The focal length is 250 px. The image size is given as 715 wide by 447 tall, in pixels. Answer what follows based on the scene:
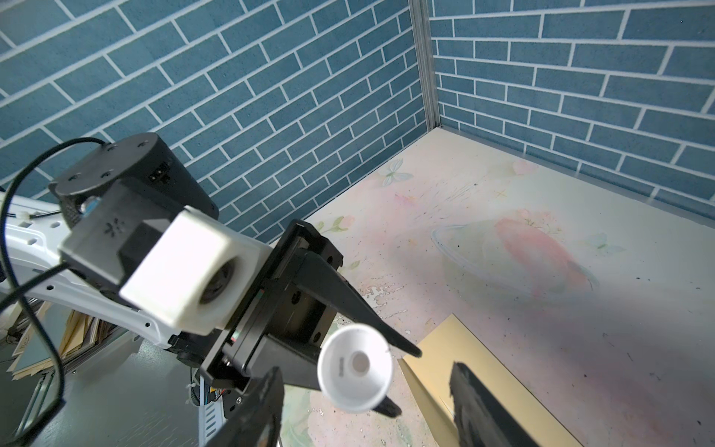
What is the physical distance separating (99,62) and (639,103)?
2.963 feet

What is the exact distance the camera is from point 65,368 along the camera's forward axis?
0.66 metres

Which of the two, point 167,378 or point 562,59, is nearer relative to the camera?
point 562,59

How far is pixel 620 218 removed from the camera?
43.7cm

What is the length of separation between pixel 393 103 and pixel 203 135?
51.6 cm

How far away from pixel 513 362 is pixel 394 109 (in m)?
0.68

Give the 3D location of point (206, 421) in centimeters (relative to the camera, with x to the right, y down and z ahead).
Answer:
(-28.3, 31.3, 45.0)

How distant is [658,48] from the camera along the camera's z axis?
1.166 feet

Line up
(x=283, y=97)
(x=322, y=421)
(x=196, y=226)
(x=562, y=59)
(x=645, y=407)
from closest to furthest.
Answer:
(x=196, y=226) → (x=645, y=407) → (x=322, y=421) → (x=562, y=59) → (x=283, y=97)

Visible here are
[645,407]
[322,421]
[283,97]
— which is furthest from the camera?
[283,97]

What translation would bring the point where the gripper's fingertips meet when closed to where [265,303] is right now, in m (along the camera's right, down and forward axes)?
(-0.055, -0.014, 0.049)

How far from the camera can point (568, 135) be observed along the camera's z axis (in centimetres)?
52.3

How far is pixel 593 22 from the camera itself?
0.40 metres

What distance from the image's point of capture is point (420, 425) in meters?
0.35

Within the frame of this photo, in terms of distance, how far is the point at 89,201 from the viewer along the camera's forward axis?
129mm

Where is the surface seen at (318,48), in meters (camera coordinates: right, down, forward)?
(-0.107, -0.408, 0.590)

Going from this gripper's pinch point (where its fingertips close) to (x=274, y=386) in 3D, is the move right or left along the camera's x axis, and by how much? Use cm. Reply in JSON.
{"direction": "left", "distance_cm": 2.9}

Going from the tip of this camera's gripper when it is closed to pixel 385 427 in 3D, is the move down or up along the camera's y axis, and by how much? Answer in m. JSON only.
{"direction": "down", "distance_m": 0.208}

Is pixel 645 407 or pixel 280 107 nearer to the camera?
pixel 645 407

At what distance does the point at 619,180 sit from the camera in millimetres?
489

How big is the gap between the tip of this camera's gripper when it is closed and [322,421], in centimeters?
37.6

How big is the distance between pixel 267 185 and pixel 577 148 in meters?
0.73

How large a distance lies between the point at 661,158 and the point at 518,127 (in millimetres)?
258

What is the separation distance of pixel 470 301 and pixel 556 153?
0.40m

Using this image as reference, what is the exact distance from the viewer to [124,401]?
53.8 cm

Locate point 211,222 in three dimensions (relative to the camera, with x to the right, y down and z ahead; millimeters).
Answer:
(-56, -4, 92)
